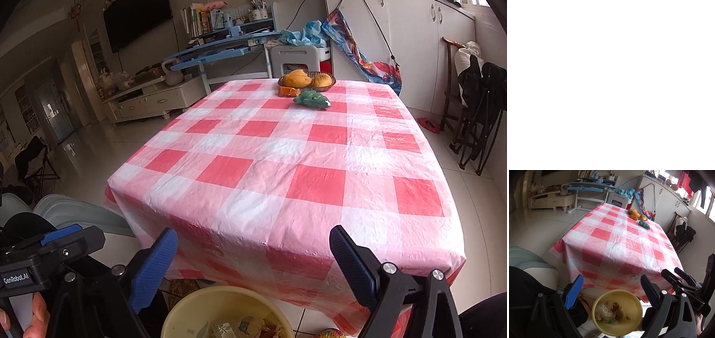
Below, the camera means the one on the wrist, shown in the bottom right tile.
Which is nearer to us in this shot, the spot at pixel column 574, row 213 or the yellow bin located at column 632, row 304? yellow bin located at column 632, row 304
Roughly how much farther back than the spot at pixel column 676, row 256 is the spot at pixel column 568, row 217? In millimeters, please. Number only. 744
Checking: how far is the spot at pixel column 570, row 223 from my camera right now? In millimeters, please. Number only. 968
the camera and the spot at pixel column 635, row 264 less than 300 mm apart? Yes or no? yes
